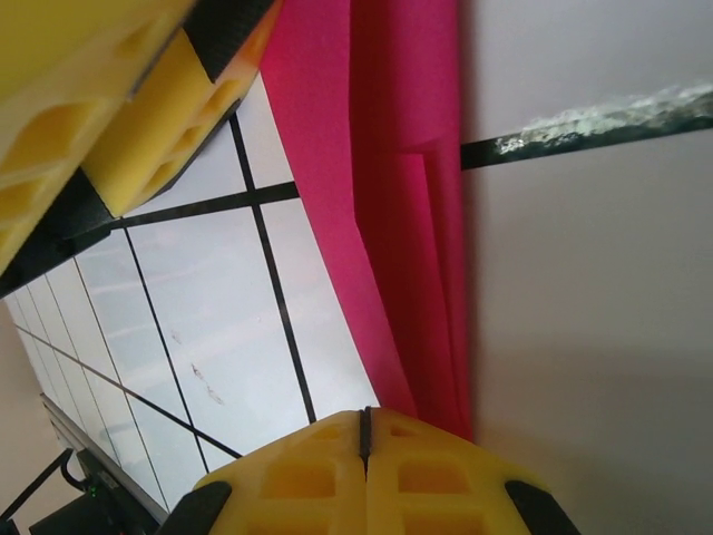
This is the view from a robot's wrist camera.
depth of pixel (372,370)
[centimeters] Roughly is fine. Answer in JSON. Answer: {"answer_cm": 9}
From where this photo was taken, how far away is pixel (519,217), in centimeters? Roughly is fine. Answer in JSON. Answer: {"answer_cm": 7}
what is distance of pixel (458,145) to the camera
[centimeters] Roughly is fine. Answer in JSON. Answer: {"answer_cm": 7}
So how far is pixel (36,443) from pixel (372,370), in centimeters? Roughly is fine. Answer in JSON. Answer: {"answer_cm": 74}
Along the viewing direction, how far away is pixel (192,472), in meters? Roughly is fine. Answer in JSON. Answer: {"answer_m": 0.23}
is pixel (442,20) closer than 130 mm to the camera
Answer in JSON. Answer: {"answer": true}
